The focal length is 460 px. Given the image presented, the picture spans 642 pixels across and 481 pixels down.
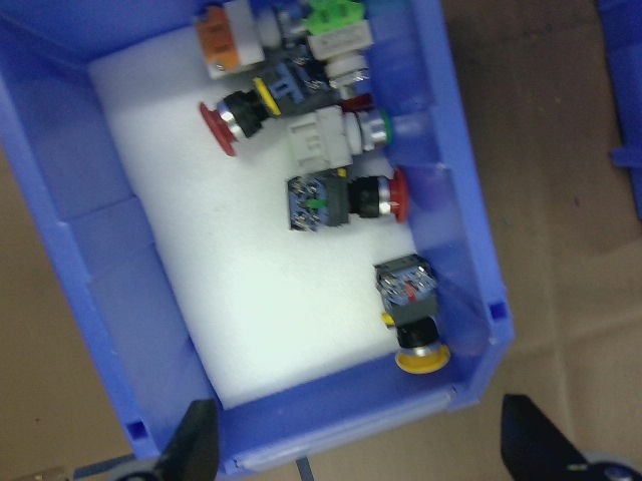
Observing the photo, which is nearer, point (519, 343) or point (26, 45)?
point (26, 45)

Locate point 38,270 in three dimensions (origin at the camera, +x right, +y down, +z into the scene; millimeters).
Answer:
(-212, 23, 343)

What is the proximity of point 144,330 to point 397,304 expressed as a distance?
0.158m

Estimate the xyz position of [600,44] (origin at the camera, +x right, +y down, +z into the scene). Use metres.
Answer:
(0.208, -0.148, 0.349)

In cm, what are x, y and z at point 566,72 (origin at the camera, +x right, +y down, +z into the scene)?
(18.3, -12.7, 35.1)

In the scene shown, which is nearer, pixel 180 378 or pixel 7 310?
pixel 180 378

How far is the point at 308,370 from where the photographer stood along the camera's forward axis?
354 millimetres

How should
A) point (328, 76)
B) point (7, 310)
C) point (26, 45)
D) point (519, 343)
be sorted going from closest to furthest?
point (26, 45) < point (328, 76) < point (7, 310) < point (519, 343)

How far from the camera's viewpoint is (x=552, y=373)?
398mm

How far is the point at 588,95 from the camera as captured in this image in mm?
356

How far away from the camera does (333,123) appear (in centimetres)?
28.5

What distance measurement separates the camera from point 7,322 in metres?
0.349

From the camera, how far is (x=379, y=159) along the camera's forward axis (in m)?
0.333

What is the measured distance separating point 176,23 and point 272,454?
282 millimetres

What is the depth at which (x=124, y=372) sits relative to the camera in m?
0.230

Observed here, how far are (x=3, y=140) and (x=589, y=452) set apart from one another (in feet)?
1.625

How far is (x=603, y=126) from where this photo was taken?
361mm

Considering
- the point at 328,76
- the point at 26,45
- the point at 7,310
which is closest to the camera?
the point at 26,45

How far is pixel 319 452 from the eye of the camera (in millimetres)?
393

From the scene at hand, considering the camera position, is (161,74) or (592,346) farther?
(592,346)

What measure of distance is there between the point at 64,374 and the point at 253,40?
28.8cm

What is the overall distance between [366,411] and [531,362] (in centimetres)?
17.0

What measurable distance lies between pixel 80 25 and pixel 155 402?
0.209m
